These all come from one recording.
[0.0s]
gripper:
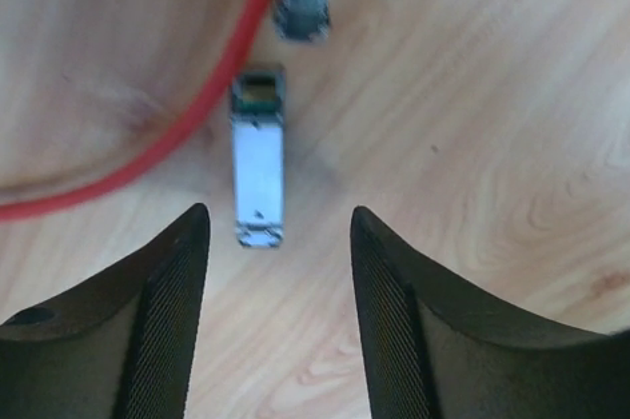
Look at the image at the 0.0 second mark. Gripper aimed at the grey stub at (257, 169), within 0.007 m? No
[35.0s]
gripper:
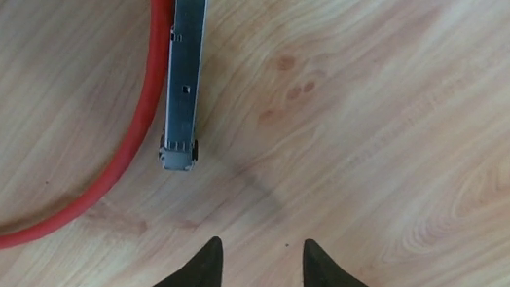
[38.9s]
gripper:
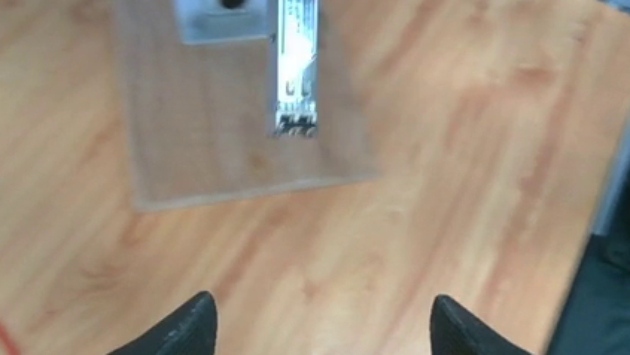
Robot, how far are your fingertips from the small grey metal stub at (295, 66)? From the fingertips, the distance to the small grey metal stub at (295, 66) comes to 0.07 m.
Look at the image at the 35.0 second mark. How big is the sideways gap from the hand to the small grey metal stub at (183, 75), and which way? The left/right gap between the gripper fingers and the small grey metal stub at (183, 75) measures 0.02 m to the left.
